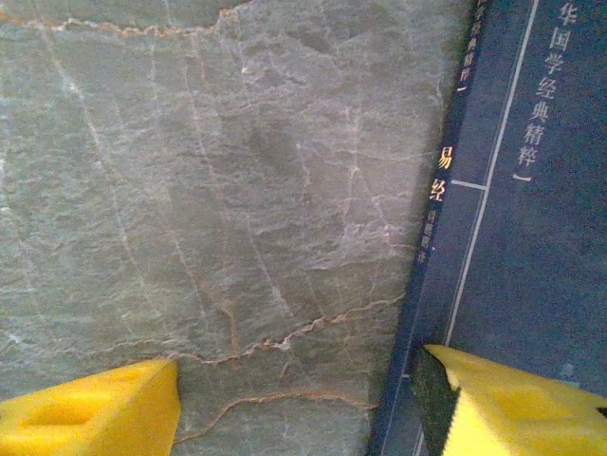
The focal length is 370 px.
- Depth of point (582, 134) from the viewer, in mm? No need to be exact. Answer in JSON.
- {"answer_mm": 87}
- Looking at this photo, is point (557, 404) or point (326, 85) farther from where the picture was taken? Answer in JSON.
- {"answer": "point (326, 85)"}
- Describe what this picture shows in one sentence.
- A dark blue book with Chinese writing on its cover and spine lies on a grey-green stone-like surface, with two yellow gripper fingers visible at the bottom.
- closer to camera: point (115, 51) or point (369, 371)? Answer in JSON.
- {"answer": "point (115, 51)"}
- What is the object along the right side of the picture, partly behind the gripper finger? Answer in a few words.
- a dark blue book
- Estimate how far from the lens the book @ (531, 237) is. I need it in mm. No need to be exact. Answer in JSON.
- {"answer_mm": 89}
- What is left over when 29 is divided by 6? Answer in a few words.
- a remainder of 5
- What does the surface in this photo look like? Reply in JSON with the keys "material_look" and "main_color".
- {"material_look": "veined stone", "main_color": "grey-green"}
